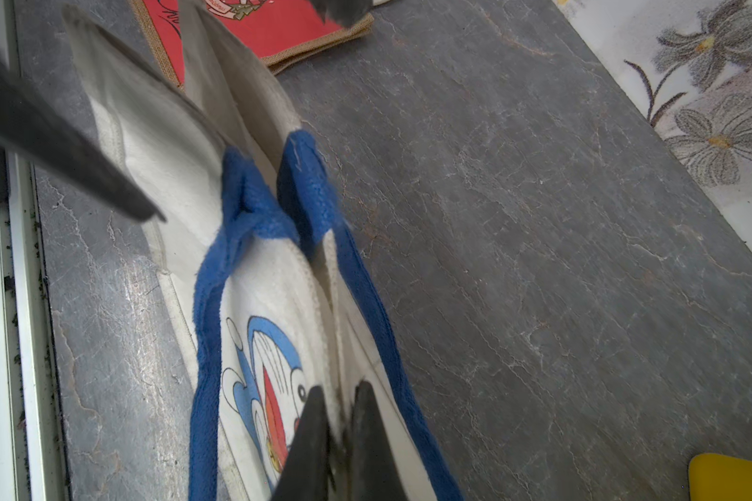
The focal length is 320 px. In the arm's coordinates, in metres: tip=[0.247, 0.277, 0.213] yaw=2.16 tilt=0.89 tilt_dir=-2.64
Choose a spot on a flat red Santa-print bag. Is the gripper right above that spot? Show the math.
Flat red Santa-print bag: pixel (248, 1)
Spot straight below the gripper: (311, 388)
Offset right in the image: about -0.094 m
Offset up in the image: about 0.405 m
Image right, in the arm's axes = (cos(yaw), sin(yaw)) = (cos(2.16), sin(2.16)) = (-0.556, 0.831)
Image up, in the arm's axes = (-sin(yaw), cos(yaw)) = (-0.831, -0.556)
Move = offset right * image right + offset up * image up = -0.094 * (-0.556, 0.831) + 0.405 * (-0.831, -0.556) = (-0.284, -0.303) m
New position = tip + move = (0.247, 0.277) + (-0.284, -0.303) = (-0.037, -0.026) m
Length of the move = sqrt((-0.284)^2 + (-0.303)^2) = 0.415 m
Lined up (within 0.02 m)? 0.415 >= 0.02, so no
